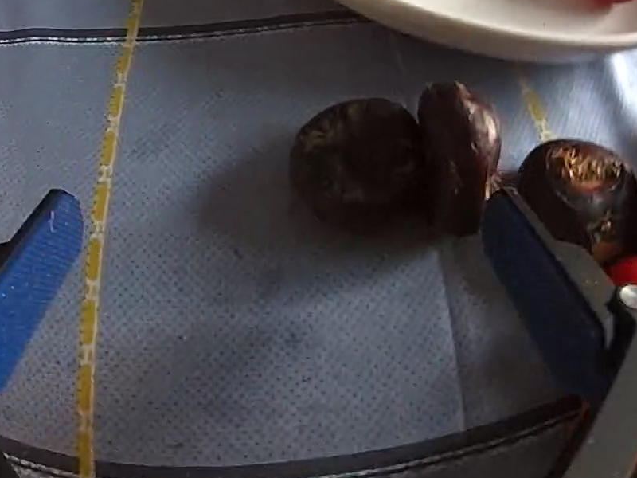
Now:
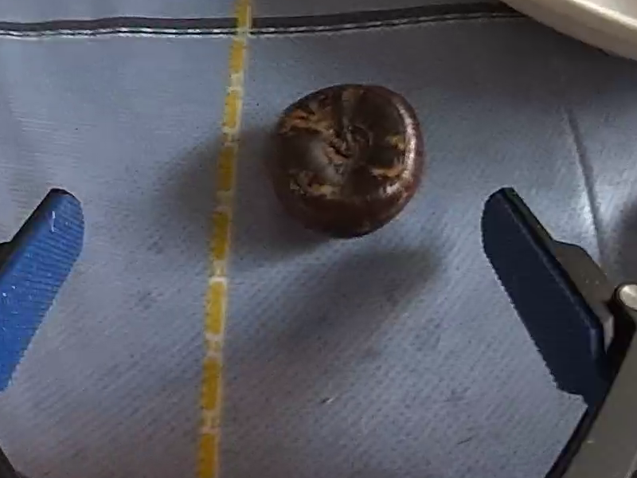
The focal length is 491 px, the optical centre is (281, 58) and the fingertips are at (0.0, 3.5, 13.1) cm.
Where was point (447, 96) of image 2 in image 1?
[294, 92]
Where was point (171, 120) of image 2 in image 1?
[67, 114]
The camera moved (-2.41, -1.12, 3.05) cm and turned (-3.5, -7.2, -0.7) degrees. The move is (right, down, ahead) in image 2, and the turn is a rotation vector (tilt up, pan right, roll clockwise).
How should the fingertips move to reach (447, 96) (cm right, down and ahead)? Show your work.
Same point in image 1: (294, 92)
Lens distortion: too large to triangulate
Depth by eye ≈ 14.6 cm
Right of the camera ≈ 5.2 cm
Down from the camera ≈ 1.2 cm
From the fingertips = (right, down, depth) − fingertips = (5.2, 1.2, 14.6) − (0.0, 3.5, 13.1) = (5.2, -2.3, 1.5) cm
Between the fingers? no
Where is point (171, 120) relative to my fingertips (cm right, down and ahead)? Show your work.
Same point in image 1: (67, 114)
Lens distortion: large, but it has little effect on this depth
Corrected for the turn = (67, 114) rotated by (3.5, 7.2, 0.7) degrees = (137, 80)
Disparity in y = 80 − 120 = -40 px
Pixels from centre = 80 − 58 = 22 px
Depth = (focal length × move down − pixels from centre × move ahead) / disparity = (491 × (-1.12) − 22 × 3.05) / (-40) = (-549.92 − 67.1) / (-40) = -617.02 / (-40) = 15.4 cm
Right of the camera = (x − centre x) × depth / focal length = (171 − 281) × 15.4 / 491 = -3.5 cm
Down from the camera = (y − centre y) × depth / focal length = (120 − 58) × 15.4 / 491 = 1.9 cm
From the fingertips = (right, down, depth) − fingertips = (-3.5, 1.9, 15.4) − (0.0, 3.5, 13.1) = (-3.5, -1.6, 2.3) cm
Between the fingers? no
